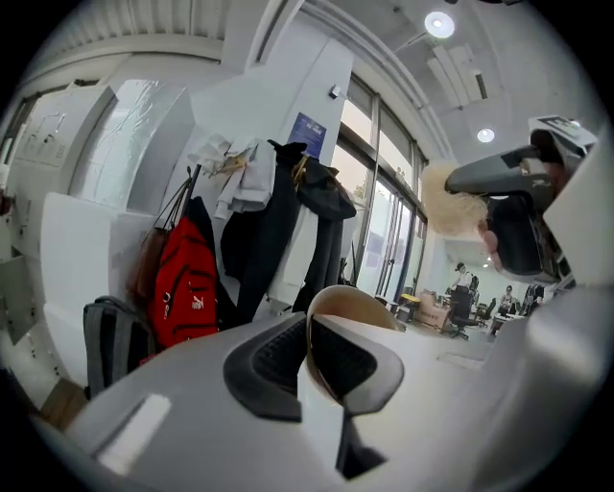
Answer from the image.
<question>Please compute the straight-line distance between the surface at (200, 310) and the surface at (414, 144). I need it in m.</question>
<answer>5.48</answer>
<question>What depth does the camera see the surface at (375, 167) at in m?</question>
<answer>2.02</answer>
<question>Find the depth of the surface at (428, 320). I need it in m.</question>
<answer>2.46</answer>
